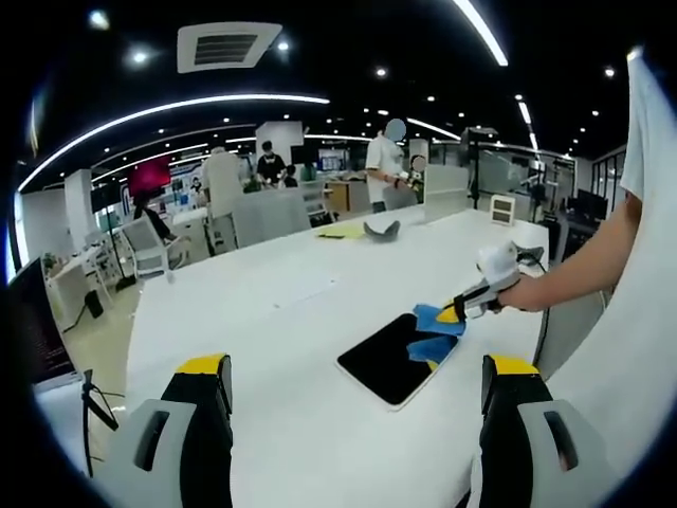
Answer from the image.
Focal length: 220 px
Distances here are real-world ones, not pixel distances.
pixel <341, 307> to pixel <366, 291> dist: 103 mm.
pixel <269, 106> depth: 4156 mm.
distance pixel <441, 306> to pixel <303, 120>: 6473 mm.
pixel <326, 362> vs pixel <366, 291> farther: Pixel <366, 291>.
